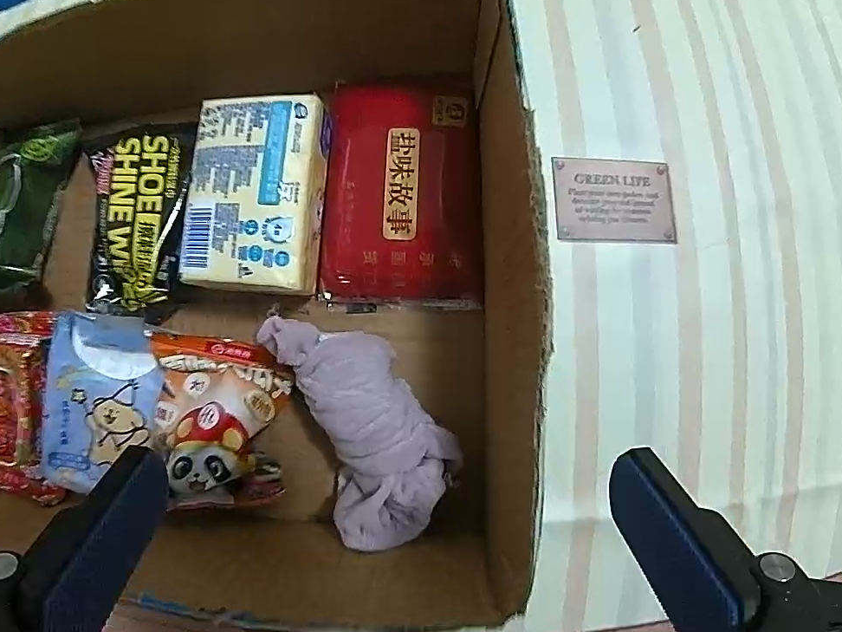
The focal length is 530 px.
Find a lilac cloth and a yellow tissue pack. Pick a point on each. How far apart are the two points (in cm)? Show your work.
Lilac cloth: pixel (379, 431), depth ≈ 21.7 cm
Yellow tissue pack: pixel (255, 192), depth ≈ 22.6 cm
Difference across the image ≈ 11.6 cm
Depth difference = 22.6 - 21.7 = 0.9 cm
Distance = √(difference across the image² + depth difference²) = √(11.6² + 0.9²) = 11.6 cm
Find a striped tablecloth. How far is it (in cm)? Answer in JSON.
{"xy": [780, 230], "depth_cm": 25.7}
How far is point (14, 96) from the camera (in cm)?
24.2
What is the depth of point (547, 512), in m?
0.25
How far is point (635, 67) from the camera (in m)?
0.28
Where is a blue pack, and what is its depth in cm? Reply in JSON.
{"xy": [93, 412], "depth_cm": 23.4}
